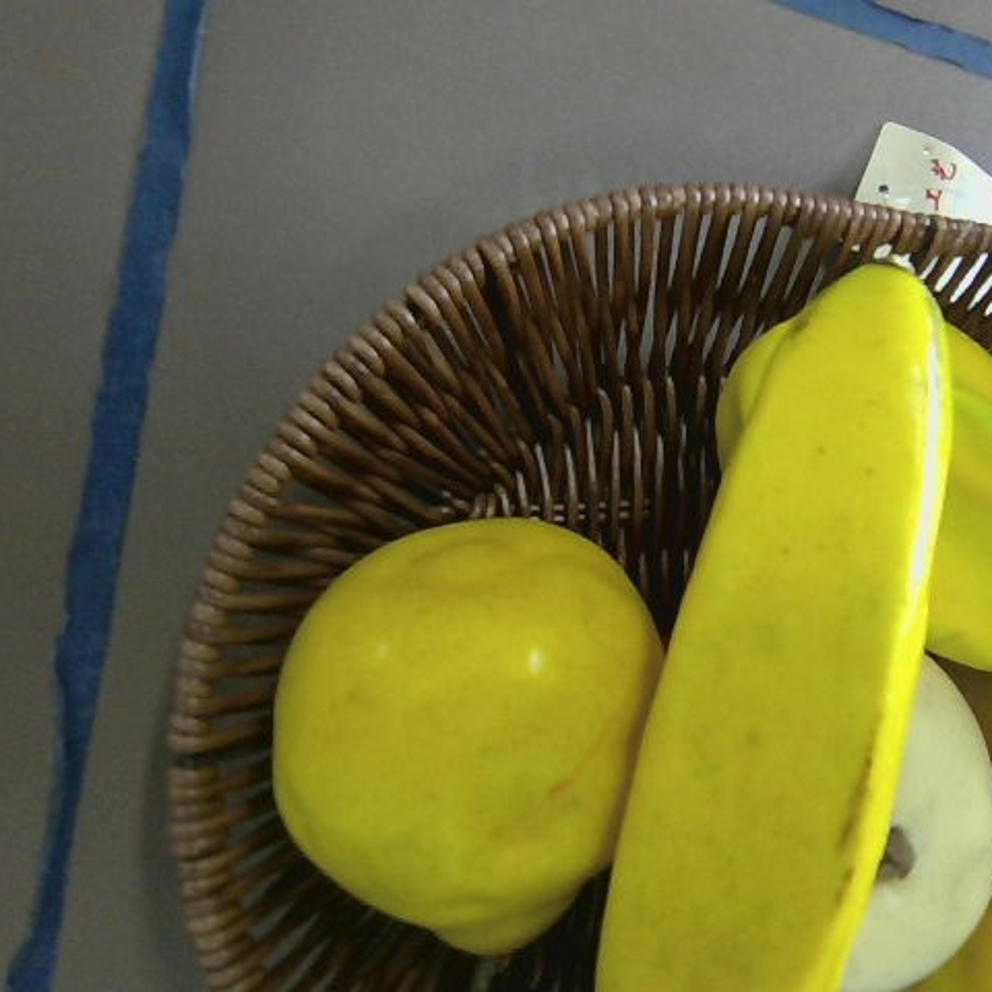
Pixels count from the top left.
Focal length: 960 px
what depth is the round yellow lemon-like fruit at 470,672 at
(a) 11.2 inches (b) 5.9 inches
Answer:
b
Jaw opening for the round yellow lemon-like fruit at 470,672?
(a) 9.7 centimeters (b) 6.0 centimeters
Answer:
b
